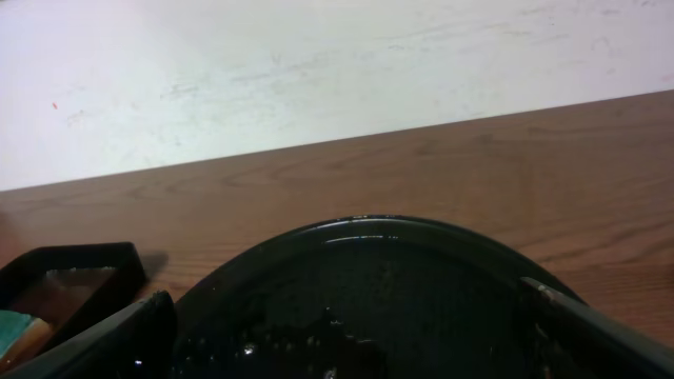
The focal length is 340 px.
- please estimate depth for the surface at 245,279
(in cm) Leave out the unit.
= 34.5
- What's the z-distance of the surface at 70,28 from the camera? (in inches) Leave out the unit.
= 23.3
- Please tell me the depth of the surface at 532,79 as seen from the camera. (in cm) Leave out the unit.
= 53.2
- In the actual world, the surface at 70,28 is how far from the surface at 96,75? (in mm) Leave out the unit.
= 81
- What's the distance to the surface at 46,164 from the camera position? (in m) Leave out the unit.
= 0.763
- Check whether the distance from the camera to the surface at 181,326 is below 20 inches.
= yes
